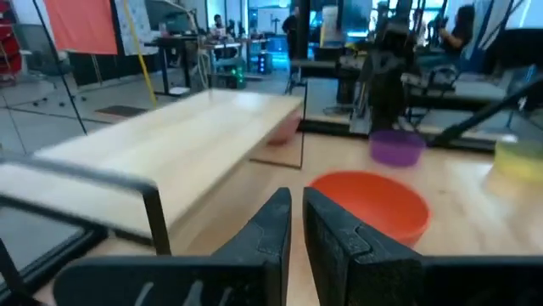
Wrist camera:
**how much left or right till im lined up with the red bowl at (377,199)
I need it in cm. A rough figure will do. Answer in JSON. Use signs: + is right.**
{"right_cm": 14}

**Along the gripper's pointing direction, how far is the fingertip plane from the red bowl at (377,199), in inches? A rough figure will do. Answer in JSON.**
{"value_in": 10}

